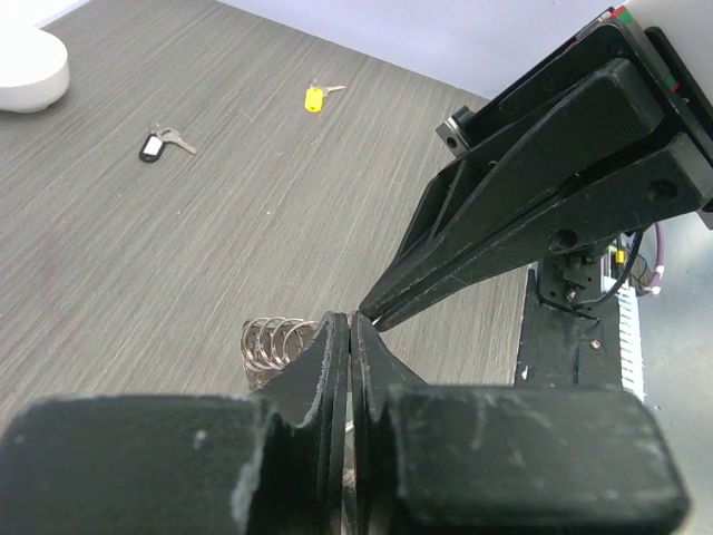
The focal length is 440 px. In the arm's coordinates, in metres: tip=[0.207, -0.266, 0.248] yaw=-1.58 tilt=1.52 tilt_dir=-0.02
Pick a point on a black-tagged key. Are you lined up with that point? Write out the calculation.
Black-tagged key: pixel (152, 149)
Where the gripper would land if lowered straight down: (308, 473)
Offset right in the picture ~ -0.195 m
Offset up in the picture ~ 0.328 m
Picture right, in the arm's axes = (cos(yaw), sin(yaw)) = (cos(-1.58), sin(-1.58)) = (-0.009, -1.000)
Picture up, in the arm's axes = (-sin(yaw), cos(yaw)) = (1.000, -0.009)
Move = offset right * picture right + offset up * picture up = -0.195 * (-0.009, -1.000) + 0.328 * (1.000, -0.009) = (0.330, 0.192) m
New position = tip + move = (0.207, -0.266) + (0.330, 0.192) = (0.537, -0.074) m
Distance to move = sqrt(0.330**2 + 0.192**2) = 0.382 m
Lined up (within 0.02 m)? 0.382 >= 0.02, so no
